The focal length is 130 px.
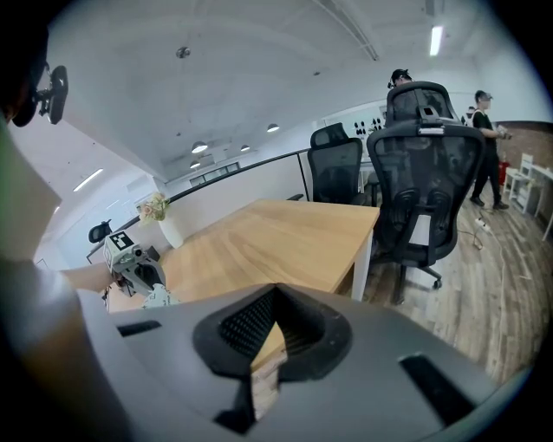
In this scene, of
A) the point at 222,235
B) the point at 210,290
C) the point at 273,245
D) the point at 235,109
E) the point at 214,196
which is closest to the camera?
the point at 210,290

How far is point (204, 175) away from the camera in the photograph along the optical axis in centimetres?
599.6

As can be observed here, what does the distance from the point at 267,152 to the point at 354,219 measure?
7.24 metres

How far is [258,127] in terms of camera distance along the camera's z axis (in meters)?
5.21

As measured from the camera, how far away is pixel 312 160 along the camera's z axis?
1153mm

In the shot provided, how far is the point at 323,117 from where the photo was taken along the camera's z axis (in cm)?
413.3

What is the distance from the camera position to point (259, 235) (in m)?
0.49

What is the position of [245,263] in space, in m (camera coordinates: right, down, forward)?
(-0.088, 0.124, 0.362)

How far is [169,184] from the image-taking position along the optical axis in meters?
4.93

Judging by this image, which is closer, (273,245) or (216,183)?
(273,245)

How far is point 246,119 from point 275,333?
6018mm

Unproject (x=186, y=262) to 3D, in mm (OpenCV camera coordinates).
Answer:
(-369, 171, 465)

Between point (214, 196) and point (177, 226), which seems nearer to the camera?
point (177, 226)

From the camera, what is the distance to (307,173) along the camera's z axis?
1273 millimetres

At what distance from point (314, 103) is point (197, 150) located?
4264 mm

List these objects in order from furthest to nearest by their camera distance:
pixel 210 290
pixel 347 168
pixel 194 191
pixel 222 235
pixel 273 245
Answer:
pixel 347 168, pixel 194 191, pixel 222 235, pixel 273 245, pixel 210 290

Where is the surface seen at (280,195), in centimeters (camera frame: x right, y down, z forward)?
(3.4, -22.3, 112.0)

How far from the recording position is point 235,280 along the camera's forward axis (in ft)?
1.02

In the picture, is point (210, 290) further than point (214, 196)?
No

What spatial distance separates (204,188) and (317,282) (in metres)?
0.80

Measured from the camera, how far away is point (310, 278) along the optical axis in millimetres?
254

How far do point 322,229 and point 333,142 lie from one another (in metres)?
0.92

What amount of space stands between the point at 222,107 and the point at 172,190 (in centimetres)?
425.0
